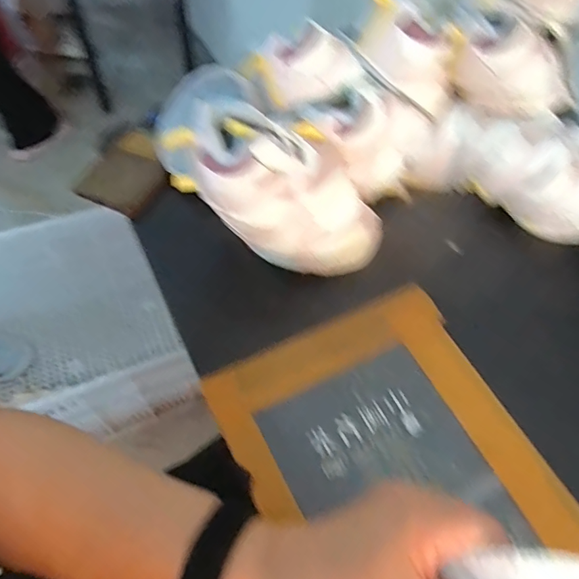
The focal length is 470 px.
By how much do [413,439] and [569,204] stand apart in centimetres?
27.5

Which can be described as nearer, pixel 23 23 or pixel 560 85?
pixel 560 85

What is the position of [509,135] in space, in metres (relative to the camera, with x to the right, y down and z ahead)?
(0.207, -0.145, 0.434)

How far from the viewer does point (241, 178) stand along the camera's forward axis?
341 millimetres

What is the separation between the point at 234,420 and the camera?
14.21 inches

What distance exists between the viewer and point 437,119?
0.435 metres

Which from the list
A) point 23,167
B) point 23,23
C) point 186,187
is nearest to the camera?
point 186,187

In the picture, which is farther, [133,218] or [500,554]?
[133,218]

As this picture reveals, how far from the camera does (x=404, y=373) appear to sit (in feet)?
1.278

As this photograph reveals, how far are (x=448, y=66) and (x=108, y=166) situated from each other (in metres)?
0.363

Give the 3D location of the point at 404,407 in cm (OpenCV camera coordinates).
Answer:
(9.3, 9.5, 37.6)

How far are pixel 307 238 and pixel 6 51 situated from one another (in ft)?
5.907

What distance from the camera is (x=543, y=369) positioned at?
56.2cm

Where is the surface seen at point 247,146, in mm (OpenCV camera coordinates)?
(-30, -103, 337)

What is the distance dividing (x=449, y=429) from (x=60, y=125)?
1666 mm

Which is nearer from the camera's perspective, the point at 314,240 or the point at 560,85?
the point at 314,240

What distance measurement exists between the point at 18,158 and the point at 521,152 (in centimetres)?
162.8

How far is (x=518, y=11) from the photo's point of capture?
0.407 metres

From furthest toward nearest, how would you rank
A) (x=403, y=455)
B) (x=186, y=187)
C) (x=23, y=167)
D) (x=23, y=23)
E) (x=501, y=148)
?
(x=23, y=23) → (x=23, y=167) → (x=501, y=148) → (x=186, y=187) → (x=403, y=455)

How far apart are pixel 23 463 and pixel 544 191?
1.558 ft

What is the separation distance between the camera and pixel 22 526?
262 mm

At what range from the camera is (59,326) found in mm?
1168

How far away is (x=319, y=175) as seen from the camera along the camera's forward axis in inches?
14.86
